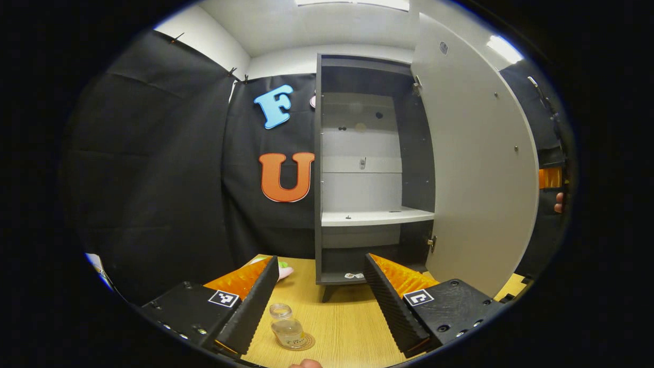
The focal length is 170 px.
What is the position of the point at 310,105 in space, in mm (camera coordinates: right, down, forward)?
(-94, -526, 898)

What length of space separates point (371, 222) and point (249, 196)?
70.3cm

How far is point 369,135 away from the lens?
0.669 m

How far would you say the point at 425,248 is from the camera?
43.8 centimetres

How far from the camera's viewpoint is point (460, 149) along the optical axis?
30.9cm

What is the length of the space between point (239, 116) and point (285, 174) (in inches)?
20.60

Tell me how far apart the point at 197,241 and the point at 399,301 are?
0.945 metres

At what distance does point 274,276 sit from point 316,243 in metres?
0.282

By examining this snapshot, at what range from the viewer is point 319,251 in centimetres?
40.2

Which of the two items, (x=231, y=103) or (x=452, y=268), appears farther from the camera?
(x=231, y=103)

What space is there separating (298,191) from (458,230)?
713 millimetres

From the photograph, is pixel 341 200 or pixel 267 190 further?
pixel 267 190

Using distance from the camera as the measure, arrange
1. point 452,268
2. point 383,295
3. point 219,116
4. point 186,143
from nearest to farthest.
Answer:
point 383,295 < point 452,268 < point 186,143 < point 219,116

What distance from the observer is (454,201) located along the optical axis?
0.338 meters

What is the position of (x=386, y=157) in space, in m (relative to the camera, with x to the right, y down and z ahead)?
(0.248, -0.123, 0.666)

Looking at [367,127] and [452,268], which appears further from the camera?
[367,127]

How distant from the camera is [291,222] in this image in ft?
2.766

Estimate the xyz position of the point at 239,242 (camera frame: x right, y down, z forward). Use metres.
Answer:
(-0.521, 0.398, 0.867)

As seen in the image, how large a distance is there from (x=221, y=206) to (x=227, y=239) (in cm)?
22.3

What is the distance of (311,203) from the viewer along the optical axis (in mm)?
835

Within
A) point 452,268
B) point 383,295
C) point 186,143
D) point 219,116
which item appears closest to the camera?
point 383,295

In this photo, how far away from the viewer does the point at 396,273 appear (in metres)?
0.107

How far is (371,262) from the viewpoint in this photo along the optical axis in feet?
0.421
